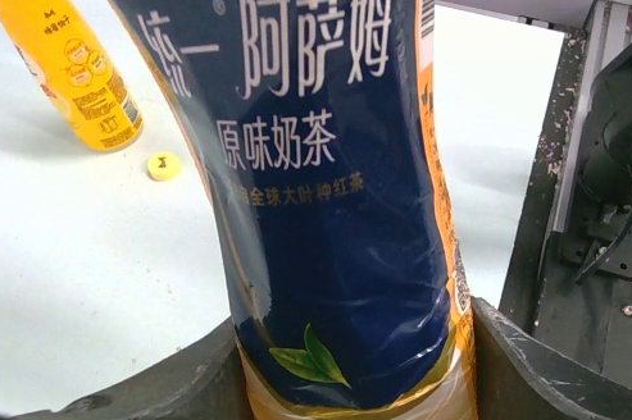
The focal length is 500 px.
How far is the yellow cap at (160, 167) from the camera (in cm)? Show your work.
Real span ~ 3.2 cm
Edge pixels: (148, 167), (180, 167)
Span in the image = 180 - 148 = 32 px
Depth = focal length * real span / span in the image = 500 * 3.2 / 32 = 50.0 cm
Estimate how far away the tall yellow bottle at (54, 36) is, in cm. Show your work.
Real span ~ 6.1 cm
Edge pixels: (23, 58), (81, 19)
Span in the image = sqrt((81 - 23)**2 + (58 - 19)**2) = 70 px
Depth = focal length * real span / span in the image = 500 * 6.1 / 70 = 43.6 cm
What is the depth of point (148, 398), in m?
0.080
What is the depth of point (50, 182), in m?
0.511
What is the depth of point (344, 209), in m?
0.082
